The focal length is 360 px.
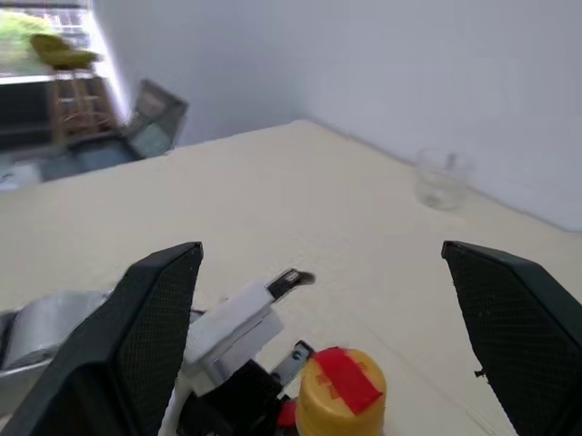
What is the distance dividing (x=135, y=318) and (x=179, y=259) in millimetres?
23

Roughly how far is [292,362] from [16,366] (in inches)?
6.07

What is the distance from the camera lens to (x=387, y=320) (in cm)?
38.3

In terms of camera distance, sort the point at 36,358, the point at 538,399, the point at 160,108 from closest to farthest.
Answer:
1. the point at 538,399
2. the point at 36,358
3. the point at 160,108

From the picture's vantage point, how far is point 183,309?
0.285 ft

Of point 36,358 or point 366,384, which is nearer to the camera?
point 366,384

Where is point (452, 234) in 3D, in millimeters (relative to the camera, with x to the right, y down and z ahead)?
(235, 21, 518)

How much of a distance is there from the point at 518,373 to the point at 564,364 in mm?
12

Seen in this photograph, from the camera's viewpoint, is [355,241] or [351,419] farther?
[355,241]

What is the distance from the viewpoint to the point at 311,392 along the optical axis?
14.6 cm

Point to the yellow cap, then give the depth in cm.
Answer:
(341, 396), 14.4 cm

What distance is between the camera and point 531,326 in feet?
0.225

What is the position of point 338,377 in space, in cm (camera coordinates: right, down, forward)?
(2.0, 6.5, 14.9)

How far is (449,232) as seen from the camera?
52.2cm

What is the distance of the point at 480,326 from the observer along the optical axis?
8.5cm

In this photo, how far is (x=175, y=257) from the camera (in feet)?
0.281

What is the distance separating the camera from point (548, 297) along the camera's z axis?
0.224 ft

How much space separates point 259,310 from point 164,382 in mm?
97
